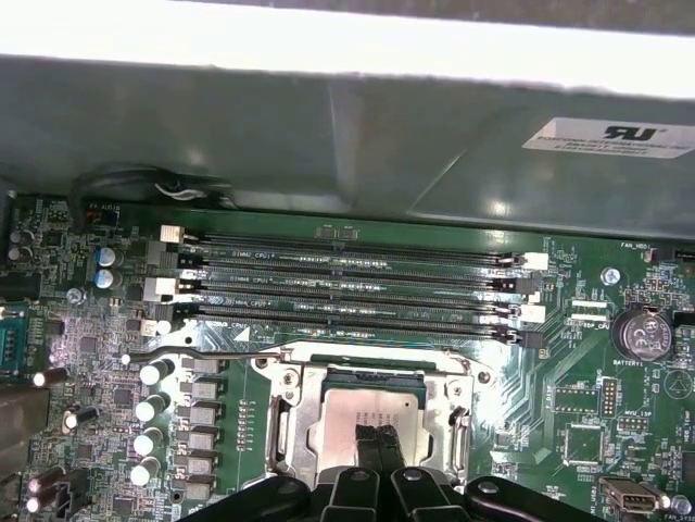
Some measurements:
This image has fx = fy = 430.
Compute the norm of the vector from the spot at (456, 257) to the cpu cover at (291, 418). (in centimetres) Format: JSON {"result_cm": 9.5}
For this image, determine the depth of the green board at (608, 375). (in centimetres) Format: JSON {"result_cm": 18.2}
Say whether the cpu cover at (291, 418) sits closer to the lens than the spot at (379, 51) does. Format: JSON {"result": false}
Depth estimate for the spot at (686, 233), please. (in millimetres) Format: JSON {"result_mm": 171}
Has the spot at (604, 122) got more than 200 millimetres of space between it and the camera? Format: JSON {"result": false}
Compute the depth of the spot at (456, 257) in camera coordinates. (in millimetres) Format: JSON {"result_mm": 181}
